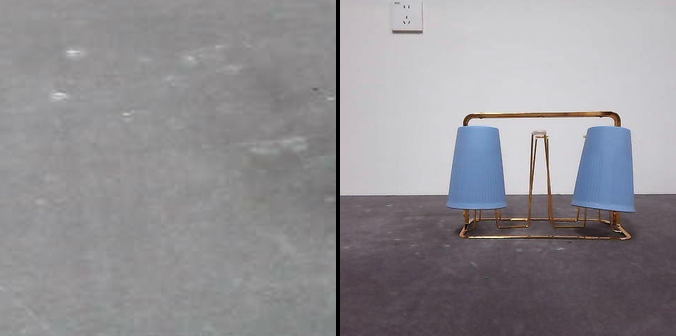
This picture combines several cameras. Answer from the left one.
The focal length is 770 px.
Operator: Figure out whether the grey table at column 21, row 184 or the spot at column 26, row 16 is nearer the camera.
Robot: The grey table at column 21, row 184 is the nearer one.
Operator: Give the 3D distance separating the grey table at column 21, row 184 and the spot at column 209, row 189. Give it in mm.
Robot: Looks like 96 mm.
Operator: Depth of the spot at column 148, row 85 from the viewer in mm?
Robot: Estimated at 499 mm.
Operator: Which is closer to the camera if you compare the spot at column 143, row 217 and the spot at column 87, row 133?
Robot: The spot at column 143, row 217 is closer.
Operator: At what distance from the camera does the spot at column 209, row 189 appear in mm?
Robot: The camera is 394 mm from the spot at column 209, row 189.
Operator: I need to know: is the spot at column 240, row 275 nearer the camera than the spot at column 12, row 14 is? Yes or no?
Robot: yes
